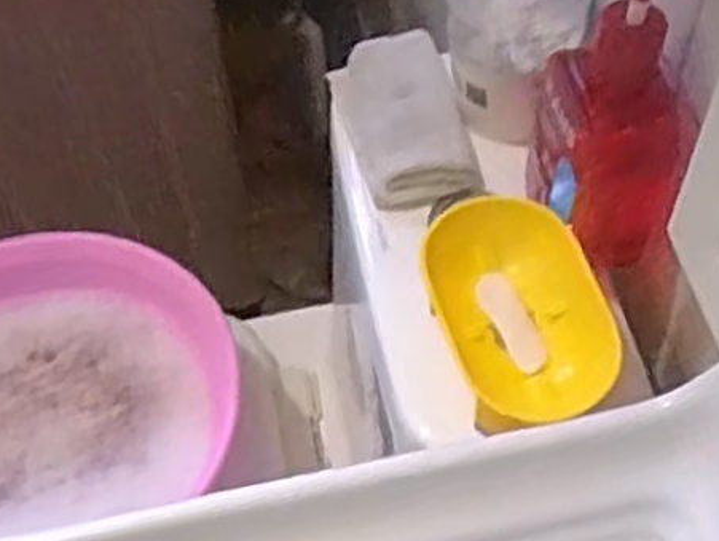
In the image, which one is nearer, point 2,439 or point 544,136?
point 544,136

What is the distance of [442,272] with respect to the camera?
65.4 cm

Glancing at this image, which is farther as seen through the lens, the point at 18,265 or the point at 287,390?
the point at 287,390

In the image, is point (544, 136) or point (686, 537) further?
point (544, 136)

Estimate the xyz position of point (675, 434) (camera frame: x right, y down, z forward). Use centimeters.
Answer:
(16.7, 8.7, 56.2)

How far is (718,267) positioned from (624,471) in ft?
0.991

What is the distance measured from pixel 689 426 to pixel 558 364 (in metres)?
0.090

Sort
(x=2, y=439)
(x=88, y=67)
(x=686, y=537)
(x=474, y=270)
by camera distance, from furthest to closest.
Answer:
(x=88, y=67) > (x=2, y=439) > (x=474, y=270) > (x=686, y=537)

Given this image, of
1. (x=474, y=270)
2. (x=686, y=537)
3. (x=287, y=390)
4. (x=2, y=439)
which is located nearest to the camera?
(x=686, y=537)

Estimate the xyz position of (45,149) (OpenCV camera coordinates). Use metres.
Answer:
(-0.347, -0.133, 1.239)

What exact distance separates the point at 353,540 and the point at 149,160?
2.483 feet

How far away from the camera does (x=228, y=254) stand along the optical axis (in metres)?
1.273

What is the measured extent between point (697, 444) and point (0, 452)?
58.4cm

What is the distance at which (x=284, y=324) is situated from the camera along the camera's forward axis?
1121 millimetres

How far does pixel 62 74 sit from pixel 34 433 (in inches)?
16.48

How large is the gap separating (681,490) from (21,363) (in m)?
0.594

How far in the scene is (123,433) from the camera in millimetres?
913

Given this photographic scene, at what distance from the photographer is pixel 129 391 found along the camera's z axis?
0.929 meters

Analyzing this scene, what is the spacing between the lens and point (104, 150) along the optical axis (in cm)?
122.1

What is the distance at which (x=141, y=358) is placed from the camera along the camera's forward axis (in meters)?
0.938

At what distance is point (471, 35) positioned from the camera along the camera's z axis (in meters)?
0.696

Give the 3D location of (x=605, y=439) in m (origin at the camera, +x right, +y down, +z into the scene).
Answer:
(0.131, 0.090, 0.568)

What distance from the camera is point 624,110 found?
24.26 inches
